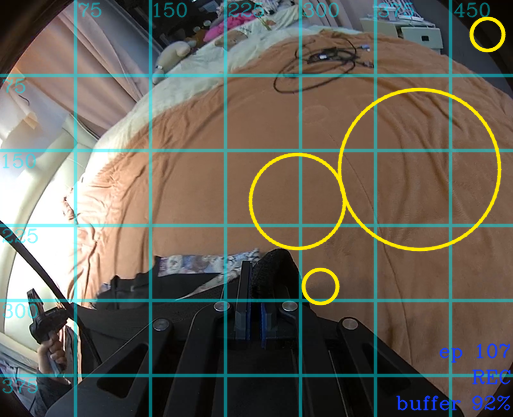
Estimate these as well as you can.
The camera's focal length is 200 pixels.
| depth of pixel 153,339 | 5.5 cm |
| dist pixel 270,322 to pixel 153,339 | 4.5 cm |
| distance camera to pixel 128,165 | 68.7 cm |
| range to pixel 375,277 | 16.3 cm |
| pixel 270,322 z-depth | 7.2 cm |
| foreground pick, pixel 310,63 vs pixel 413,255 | pixel 413,255 |
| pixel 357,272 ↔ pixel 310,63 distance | 49.6 cm |
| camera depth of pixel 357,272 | 17.7 cm |
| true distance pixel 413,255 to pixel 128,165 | 89.3 cm |
